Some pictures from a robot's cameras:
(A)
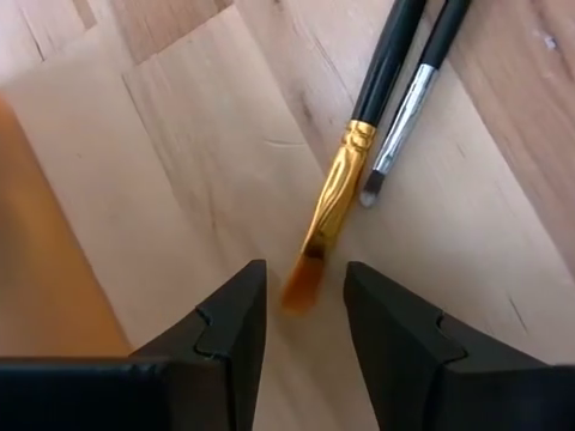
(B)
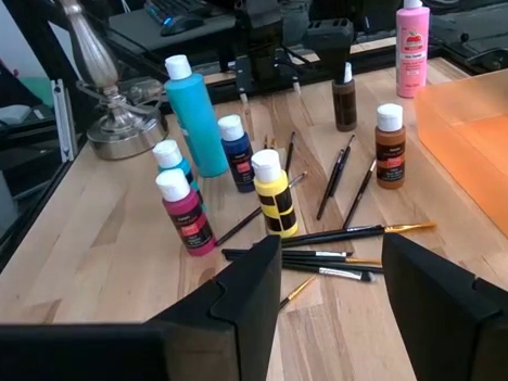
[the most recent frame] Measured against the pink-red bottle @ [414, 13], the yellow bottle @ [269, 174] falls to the left in the image.
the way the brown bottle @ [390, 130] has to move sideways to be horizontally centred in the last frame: left.
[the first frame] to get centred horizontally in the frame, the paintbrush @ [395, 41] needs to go left.
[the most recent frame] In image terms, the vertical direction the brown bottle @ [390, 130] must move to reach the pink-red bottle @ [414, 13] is up.
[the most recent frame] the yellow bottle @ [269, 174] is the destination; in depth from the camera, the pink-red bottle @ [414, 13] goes closer
